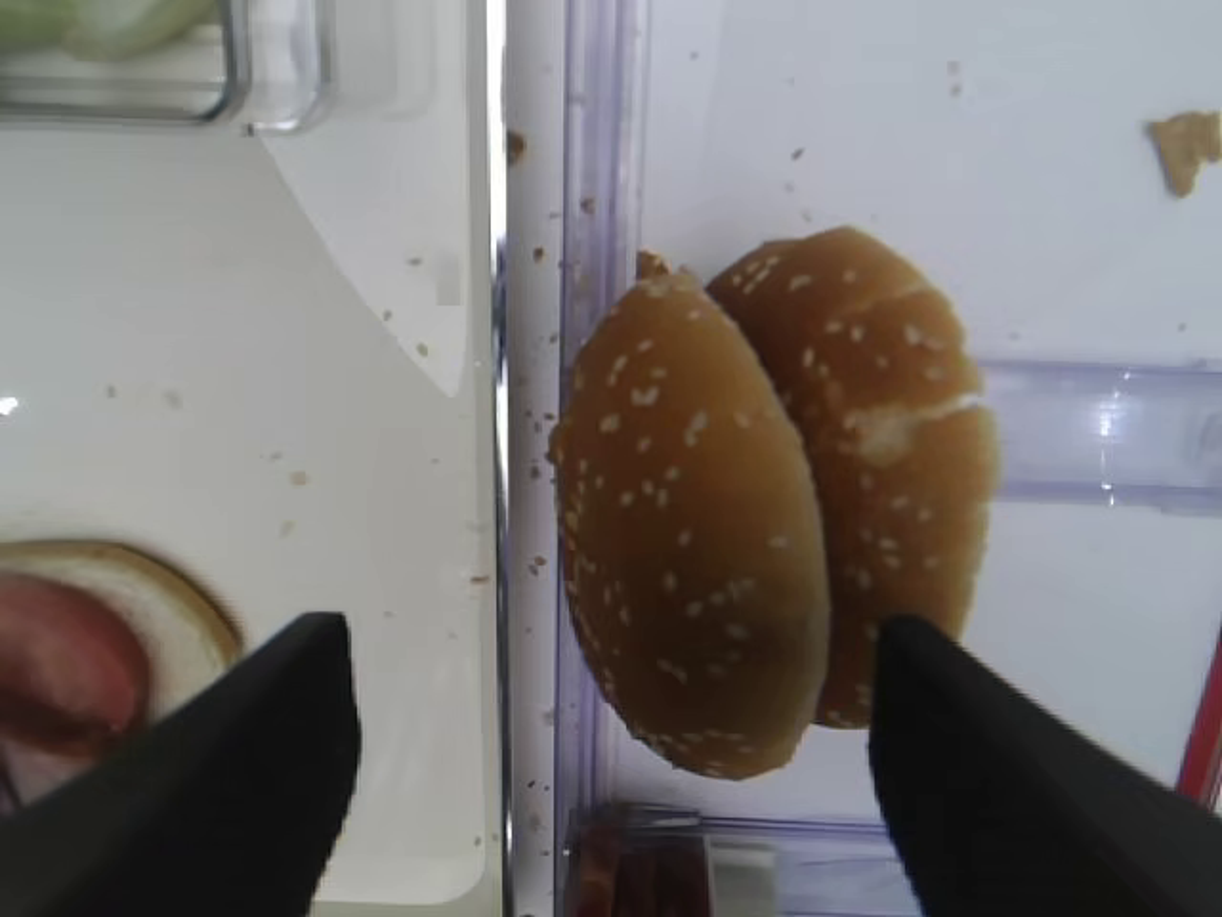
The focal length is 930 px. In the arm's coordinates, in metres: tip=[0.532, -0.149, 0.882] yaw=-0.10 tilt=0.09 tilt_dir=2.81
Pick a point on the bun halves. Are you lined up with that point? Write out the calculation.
Bun halves: pixel (781, 497)
Spot straight below the gripper: (626, 596)
Gap right in the picture ≈ 0.022 m
Gap up in the picture ≈ 0.018 m
Picture right, in the arm's axes = (cos(yaw), sin(yaw)) = (cos(-0.10), sin(-0.10)) = (0.995, -0.100)
Picture up, in the arm's axes = (-sin(yaw), cos(yaw)) = (0.100, 0.995)
Move = gap right * picture right + gap up * picture up = 0.022 * (0.995, -0.100) + 0.018 * (0.100, 0.995) = (0.024, 0.016) m
New position = tip + move = (0.532, -0.149) + (0.024, 0.016) = (0.556, -0.133) m
Distance to move = sqrt(0.024^2 + 0.016^2) = 0.029 m
Lined up (within 0.02 m)? 0.029 >= 0.02, so no
